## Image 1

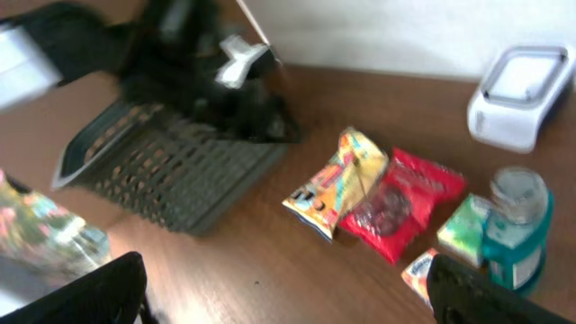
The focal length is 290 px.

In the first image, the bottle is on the right.
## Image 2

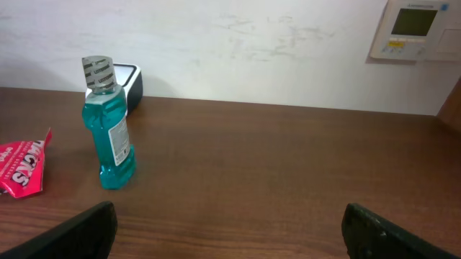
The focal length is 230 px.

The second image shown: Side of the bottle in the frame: left.
